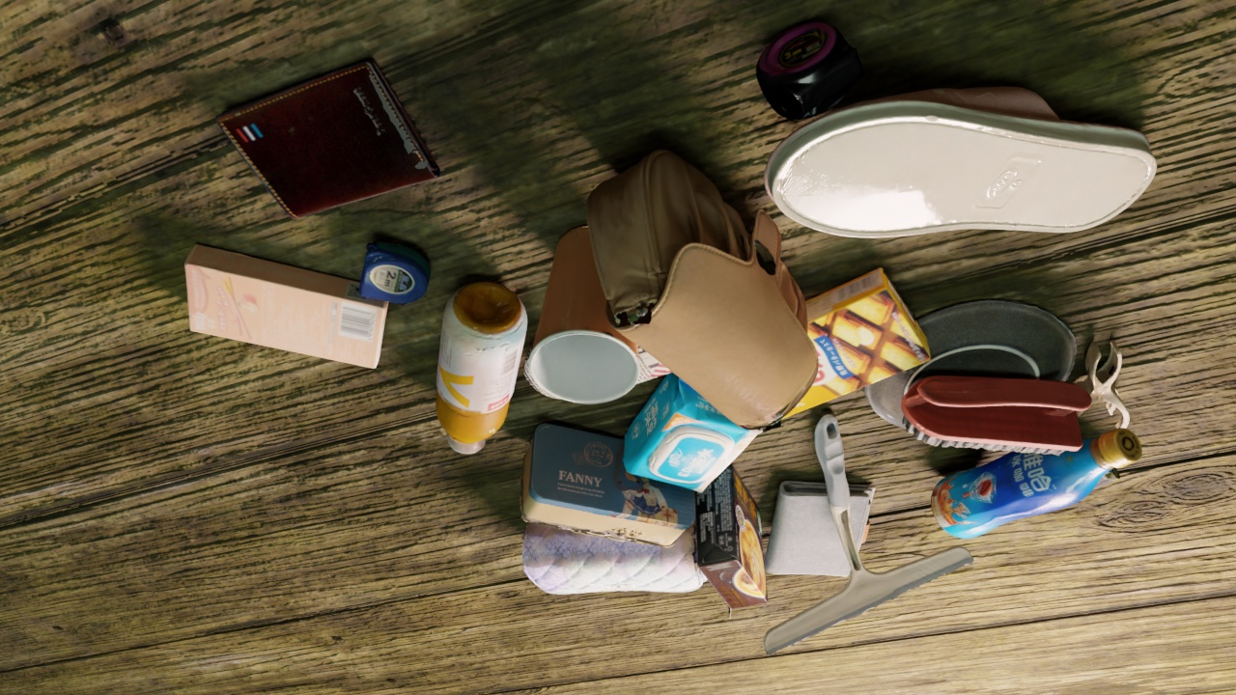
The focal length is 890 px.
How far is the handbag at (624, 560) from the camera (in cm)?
97.3
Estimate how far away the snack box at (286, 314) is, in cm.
74.1
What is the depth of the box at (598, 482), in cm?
87.1
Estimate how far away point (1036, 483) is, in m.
0.784
